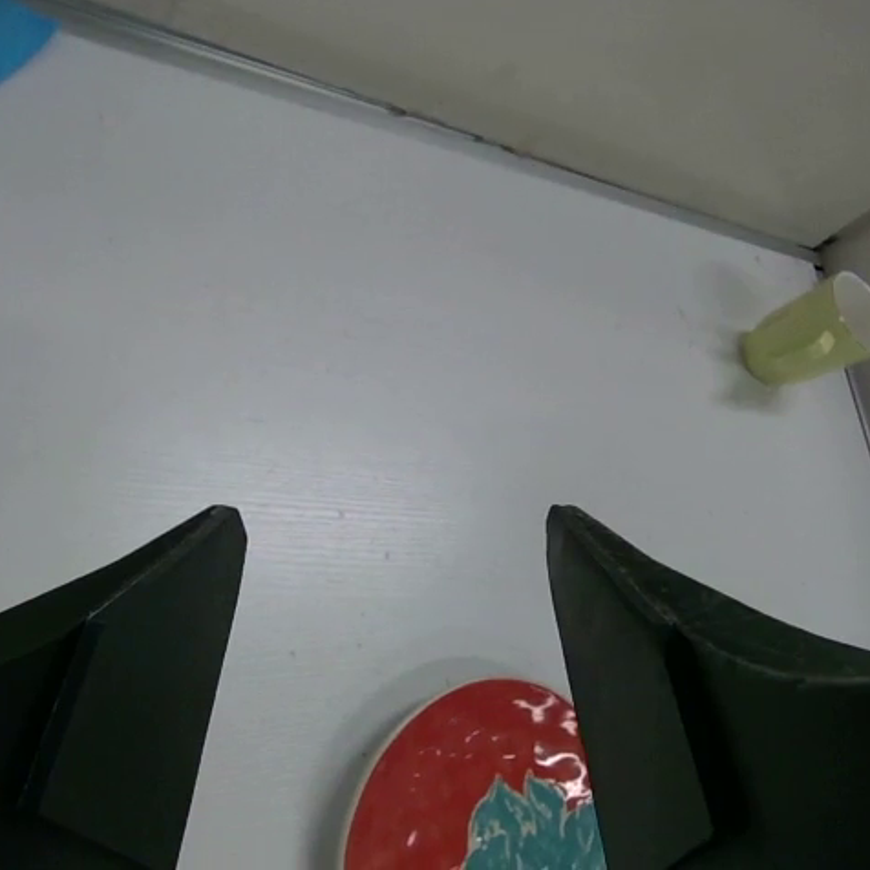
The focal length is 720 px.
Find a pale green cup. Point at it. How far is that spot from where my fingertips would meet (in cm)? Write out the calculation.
Where the fingertips would meet: at (390, 519), depth ≈ 14.9 cm
Pale green cup: at (834, 326), depth ≈ 63.7 cm
Ahead = object depth − fingertip depth = 63.7 − 14.9 = 48.8 cm
Right of the fingertips ≈ 38.0 cm
Down from the fingertips ≈ -12.0 cm
Straight-line distance = √(ahead² + right² + down²) = √(48.8² + 38.0² + (-12.0)²) = 63.0 cm
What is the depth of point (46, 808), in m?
0.07
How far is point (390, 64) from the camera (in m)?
0.58
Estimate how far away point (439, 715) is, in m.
0.43
